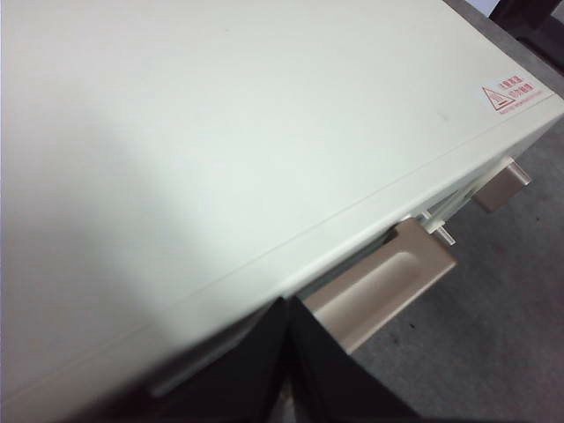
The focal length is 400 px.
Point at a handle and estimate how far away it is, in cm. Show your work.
Location: (379, 285)
Opposite edges: (361, 260), (402, 309)
Size in pixels = sqrt((402 - 361)^2 + (309 - 260)^2) = 64 px
True size: about 2.2 cm
Depth = focal length * true size / size in pixels = 400 * 2.2 / 64 = 13.8 cm
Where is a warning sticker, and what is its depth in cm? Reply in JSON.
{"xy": [511, 96], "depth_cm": 21.4}
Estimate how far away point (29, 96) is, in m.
0.138
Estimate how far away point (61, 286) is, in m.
0.107
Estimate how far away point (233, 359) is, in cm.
8.5
